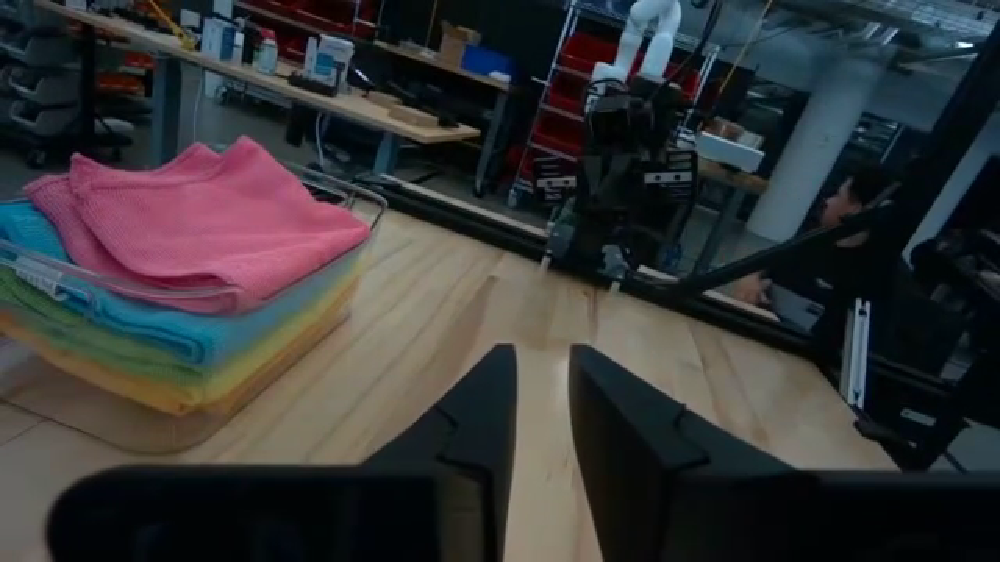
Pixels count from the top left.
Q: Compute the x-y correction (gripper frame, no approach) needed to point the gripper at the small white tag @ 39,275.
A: 24.6 centimeters left / 2.6 centimeters down
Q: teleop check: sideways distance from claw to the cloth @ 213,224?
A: 19.2 centimeters left
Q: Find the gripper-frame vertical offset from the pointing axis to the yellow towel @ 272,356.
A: 10.1 centimeters down
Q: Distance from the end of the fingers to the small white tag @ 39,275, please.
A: 28.6 centimeters
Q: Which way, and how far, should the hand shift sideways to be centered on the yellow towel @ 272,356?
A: 16.3 centimeters left
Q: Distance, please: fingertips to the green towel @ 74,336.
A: 28.6 centimeters
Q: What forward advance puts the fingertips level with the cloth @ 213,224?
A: 21.0 centimeters
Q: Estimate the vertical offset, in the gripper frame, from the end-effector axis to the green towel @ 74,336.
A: 6.0 centimeters down
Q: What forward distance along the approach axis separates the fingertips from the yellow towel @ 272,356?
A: 19.9 centimeters
